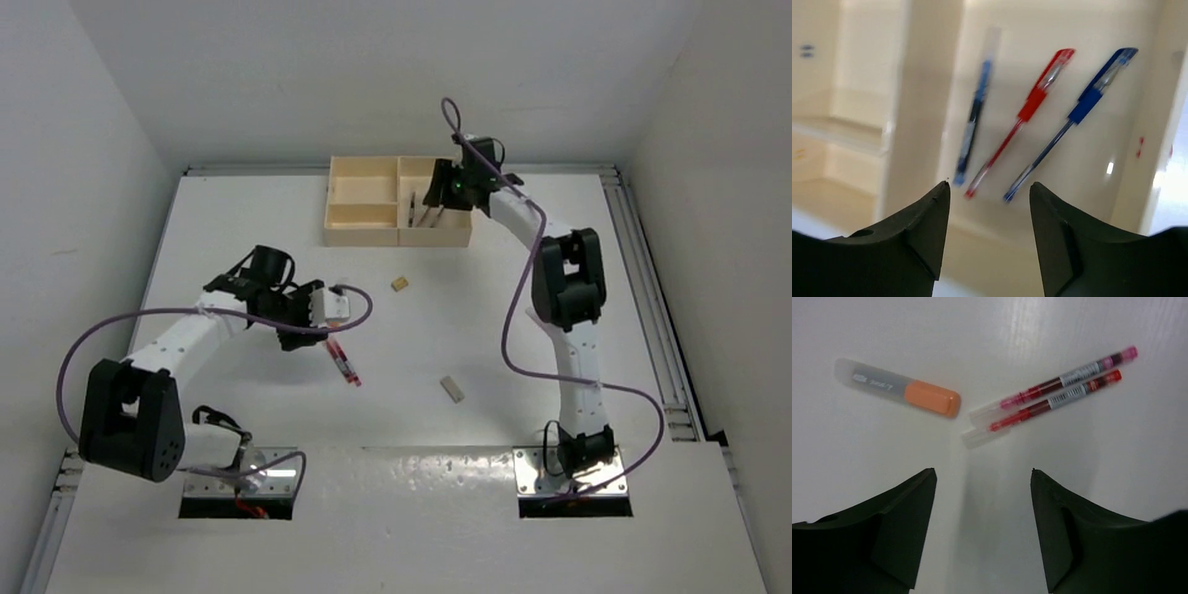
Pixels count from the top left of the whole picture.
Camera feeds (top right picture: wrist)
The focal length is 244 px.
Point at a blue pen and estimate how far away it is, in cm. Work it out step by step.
Position in the image: (974, 114)
Opposite edges: (959, 186), (995, 28)
Apparent span = √((995 - 959)² + (186 - 28)²) = 162 px
True span ≈ 14.4 cm
Depth = focal length · true span / apparent span = 244 · 14.4 / 162 = 21.7 cm
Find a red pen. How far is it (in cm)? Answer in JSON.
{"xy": [1024, 117], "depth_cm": 20.0}
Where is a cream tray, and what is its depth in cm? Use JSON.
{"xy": [924, 93], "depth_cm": 19.9}
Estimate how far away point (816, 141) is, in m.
0.280
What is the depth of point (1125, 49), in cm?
17.1
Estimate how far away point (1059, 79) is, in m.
0.190
